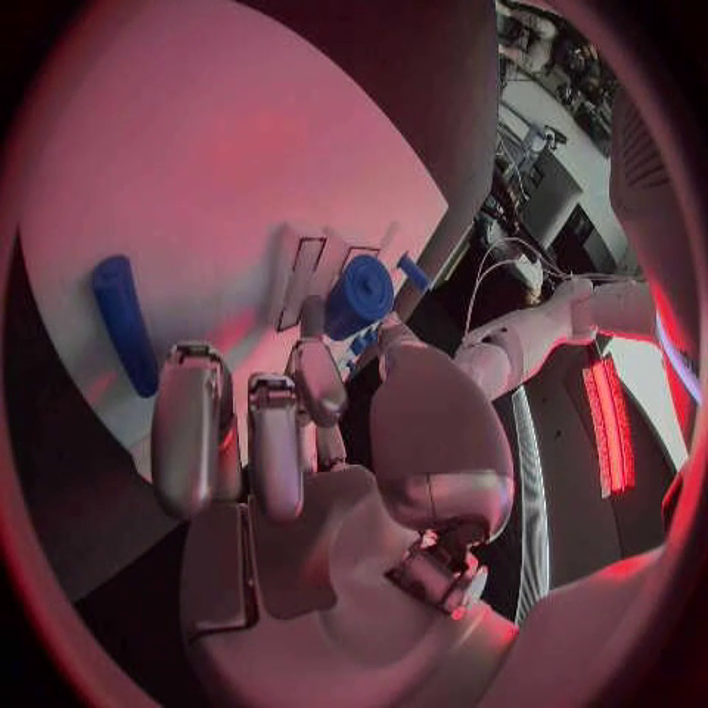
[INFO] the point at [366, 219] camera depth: 5.5 in
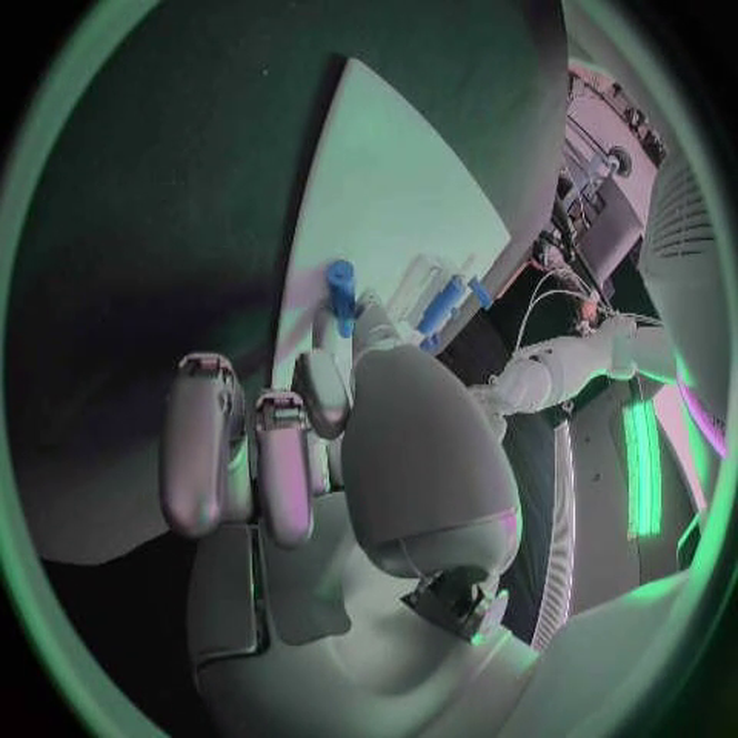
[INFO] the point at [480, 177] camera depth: 4.9 in
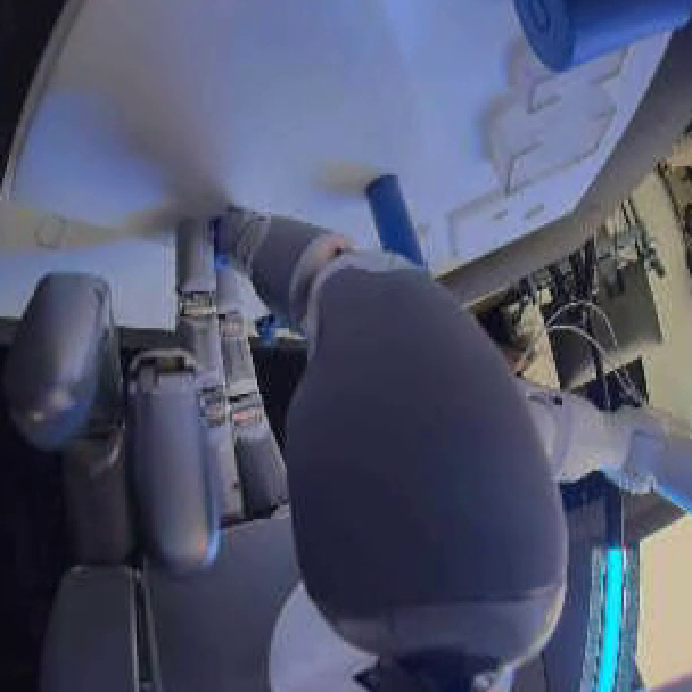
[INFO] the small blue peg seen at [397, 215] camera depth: 5.0 in
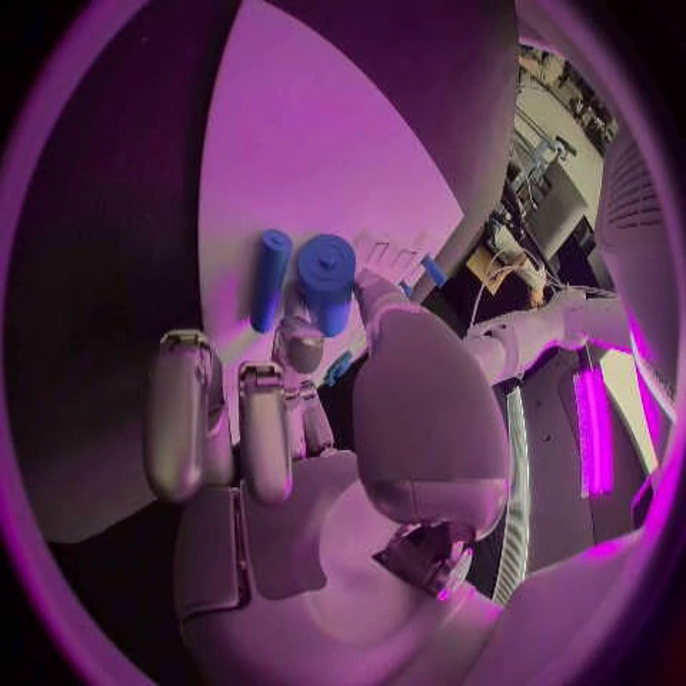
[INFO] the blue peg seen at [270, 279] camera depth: 3.4 in
